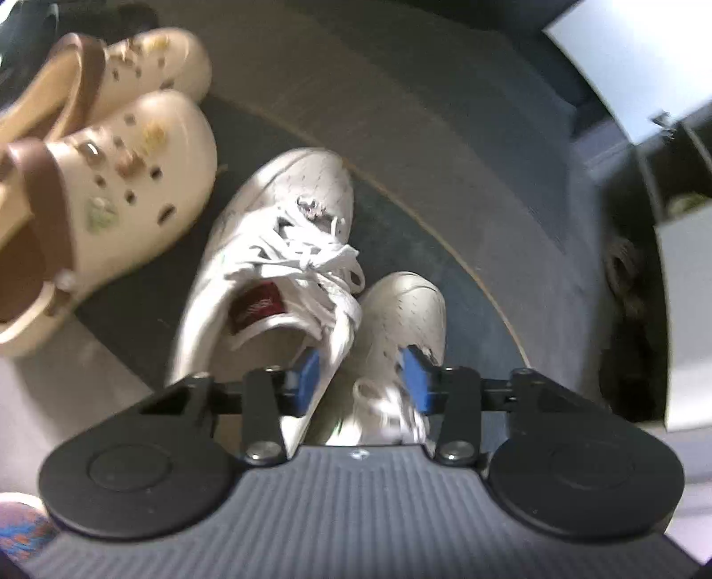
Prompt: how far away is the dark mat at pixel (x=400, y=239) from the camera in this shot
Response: 30.7 cm

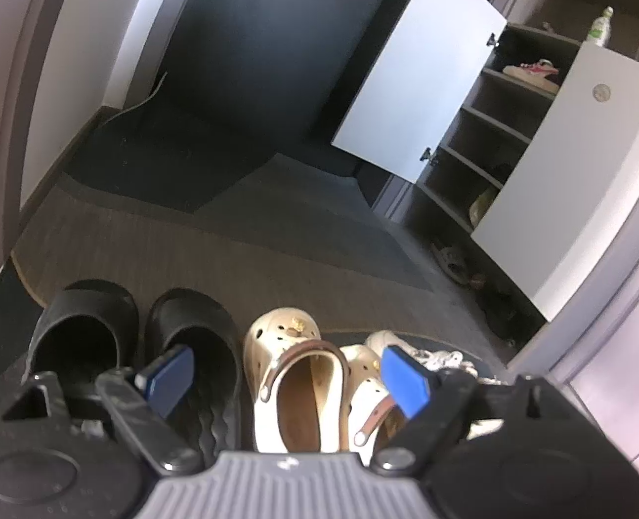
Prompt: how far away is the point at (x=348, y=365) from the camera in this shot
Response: 44.9 cm

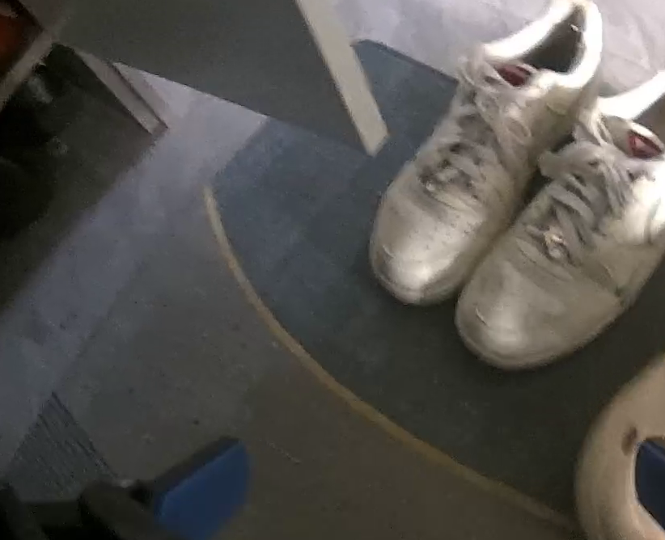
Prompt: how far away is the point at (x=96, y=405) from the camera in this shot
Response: 53.9 cm

